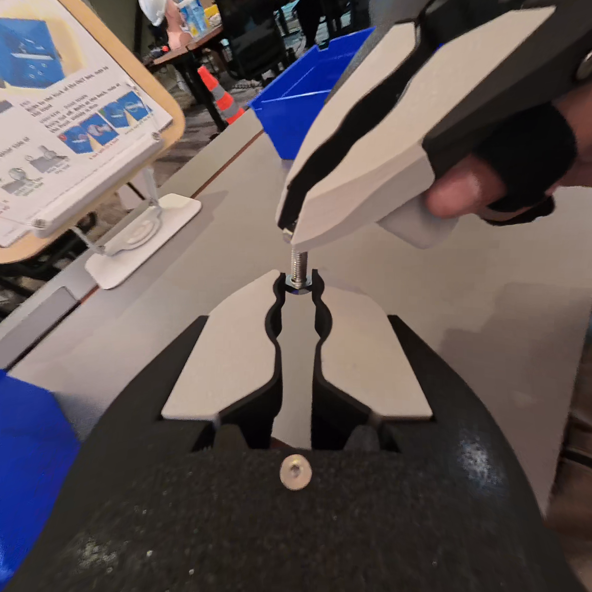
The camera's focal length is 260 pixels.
**Tell me how far into the scene the white stand at pixel (139,240) sits, measured from the camera. In cm, please.**
48.1 centimetres

**Is the grey table at pixel (427,299) in excess of 30 centimetres from the lens?**
no

**Find the depth of the threaded silver bolt at pixel (299,261). In cm, please.**
12.3 centimetres

**How far is the surface at (101,225) from where the picture was taken, in cm?**
266.1 centimetres

**Report the depth value at the surface at (445,483). In cm, please.**
4.8 centimetres

**the surface at (543,30) or the surface at (365,8) nearer to camera**
the surface at (543,30)

**What's the distance to the surface at (117,148) from the camera position, in cm?**
37.1 centimetres

**The surface at (177,13) is how far from the camera, in cm?**
210.8 centimetres

